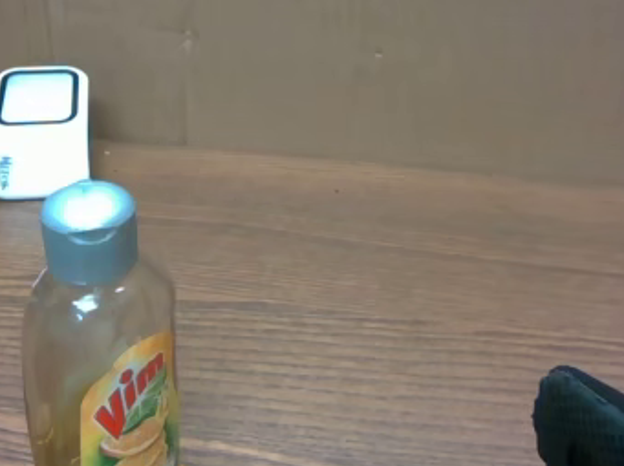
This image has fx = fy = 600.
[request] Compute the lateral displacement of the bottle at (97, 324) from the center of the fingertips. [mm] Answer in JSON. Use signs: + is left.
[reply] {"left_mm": 52}
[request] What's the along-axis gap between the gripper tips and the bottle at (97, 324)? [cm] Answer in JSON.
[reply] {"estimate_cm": 8.7}
